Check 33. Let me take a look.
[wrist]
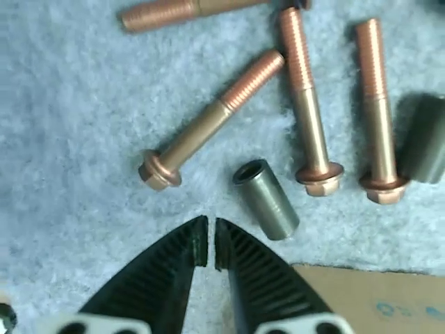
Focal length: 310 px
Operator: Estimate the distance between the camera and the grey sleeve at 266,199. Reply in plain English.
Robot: The grey sleeve at 266,199 sits about 13.3 cm away.
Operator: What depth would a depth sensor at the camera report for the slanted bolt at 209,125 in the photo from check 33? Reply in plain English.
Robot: Depth: 12.6 cm.
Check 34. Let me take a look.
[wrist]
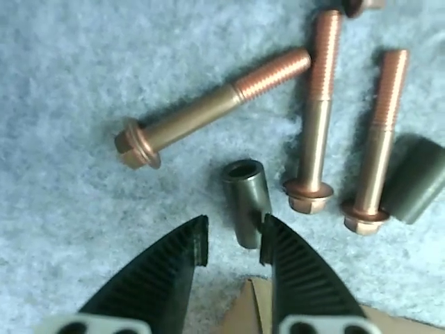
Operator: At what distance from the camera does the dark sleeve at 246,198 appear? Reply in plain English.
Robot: Around 12.1 cm.
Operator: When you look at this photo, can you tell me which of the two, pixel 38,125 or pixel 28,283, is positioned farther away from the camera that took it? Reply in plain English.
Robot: I'd go with pixel 28,283.
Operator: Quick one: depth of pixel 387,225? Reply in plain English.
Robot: 15.3 cm or so.
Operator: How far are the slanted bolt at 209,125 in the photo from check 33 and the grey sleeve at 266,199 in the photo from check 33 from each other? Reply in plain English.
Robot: It comes to 3.9 cm.
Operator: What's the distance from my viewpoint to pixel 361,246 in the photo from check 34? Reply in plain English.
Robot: It's about 15.7 cm away.
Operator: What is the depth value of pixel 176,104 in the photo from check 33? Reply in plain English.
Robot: About 13.0 cm from the camera.
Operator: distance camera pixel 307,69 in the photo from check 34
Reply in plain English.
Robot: Pixel 307,69 in the photo from check 34 sits about 11.4 cm away.
